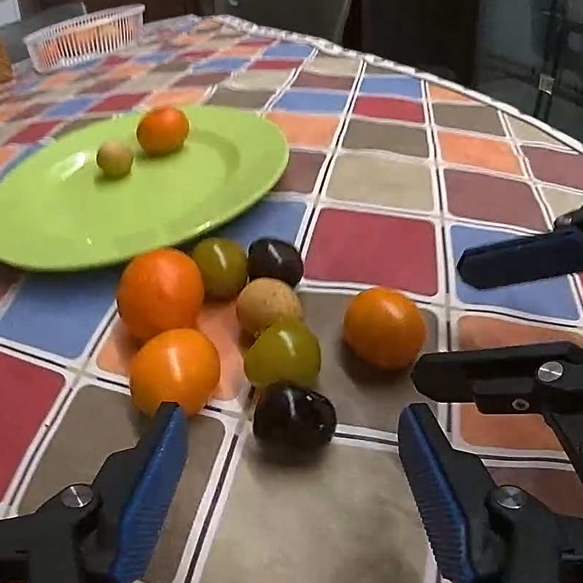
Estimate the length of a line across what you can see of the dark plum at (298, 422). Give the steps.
Physical size ≈ 2.7 cm
Endpoints: (253, 410), (334, 432)
Apparent size = √((334 - 253)² + (432 - 410)²) = 84 px
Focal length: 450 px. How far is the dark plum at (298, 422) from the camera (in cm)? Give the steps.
Depth = focal length · physical size / apparent size = 450 · 2.7 / 84 = 14.5 cm
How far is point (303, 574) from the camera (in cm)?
11.8
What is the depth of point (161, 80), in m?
0.505
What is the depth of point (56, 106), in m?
0.477
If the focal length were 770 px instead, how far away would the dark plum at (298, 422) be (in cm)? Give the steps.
Depth = focal length · physical size / apparent size = 770 · 2.7 / 84 = 24.8 cm
